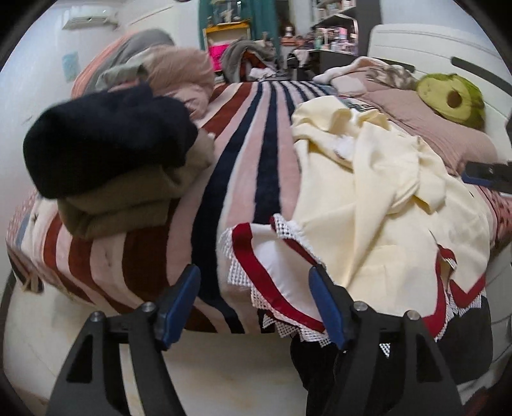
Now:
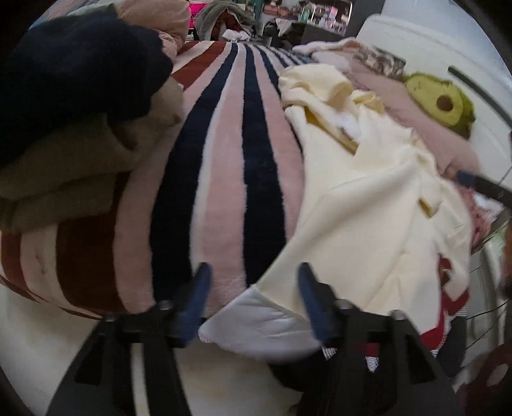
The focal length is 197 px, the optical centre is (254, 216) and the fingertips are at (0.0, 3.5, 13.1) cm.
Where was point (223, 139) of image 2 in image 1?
[243, 174]
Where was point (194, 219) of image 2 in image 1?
[219, 227]
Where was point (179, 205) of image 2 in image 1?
[210, 220]
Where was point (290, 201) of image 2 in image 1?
[286, 212]
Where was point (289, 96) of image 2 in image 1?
[295, 132]
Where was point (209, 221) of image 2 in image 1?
[228, 228]
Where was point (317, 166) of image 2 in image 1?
[310, 185]
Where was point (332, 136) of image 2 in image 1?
[330, 159]
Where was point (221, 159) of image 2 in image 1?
[240, 188]
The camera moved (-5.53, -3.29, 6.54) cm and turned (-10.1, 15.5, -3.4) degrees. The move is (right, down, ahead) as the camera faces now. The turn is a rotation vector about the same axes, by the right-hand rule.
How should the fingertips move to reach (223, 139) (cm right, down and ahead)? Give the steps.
Match in image 1: (243, 174)
Lens distortion: small
Without the rotation = (243, 174) rotated by (10.1, -15.5, 3.4) degrees = (189, 130)
Parallax in x = 189 - 223 = -34 px
Pixels from centre = 189 - 254 = -65 px
Depth = (focal length × move right - pixels from centre × move ahead) / parallax = (197 × (-5.53) - (-65) × 6.54) / (-34) = (-1089.41 - (-425.1)) / (-34) = -664.31 / (-34) = 19.5 cm
Right of the camera ≈ -3.3 cm
Down from the camera ≈ -8.2 cm
From the fingertips = (right, down, depth) - fingertips = (-3.3, -8.2, 19.5) - (0.0, 3.5, 13.1) = (-3.3, -11.7, 6.4) cm
Between the fingers? no
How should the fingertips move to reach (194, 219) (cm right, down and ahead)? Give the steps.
Match in image 1: (219, 227)
Lens distortion: small
Without the rotation = (219, 227) rotated by (10.1, -15.5, 3.4) degrees = (160, 187)
Parallax in x = 160 - 194 = -34 px
Pixels from centre = 160 - 254 = -94 px
Depth = (focal length × move right - pixels from centre × move ahead) / parallax = (197 × (-5.53) - (-94) × 6.54) / (-34) = (-1089.41 - (-614.76)) / (-34) = -474.65 / (-34) = 14.0 cm
Right of the camera = (x - centre x) × depth / focal length = (194 - 254) × 14.0 / 197 = -4.3 cm
Down from the camera = (y - centre y) × depth / focal length = (219 - 216) × 14.0 / 197 = 0.2 cm
From the fingertips = (right, down, depth) - fingertips = (-4.3, 0.2, 14.0) - (0.0, 3.5, 13.1) = (-4.3, -3.3, 0.9) cm
Between the fingers? no
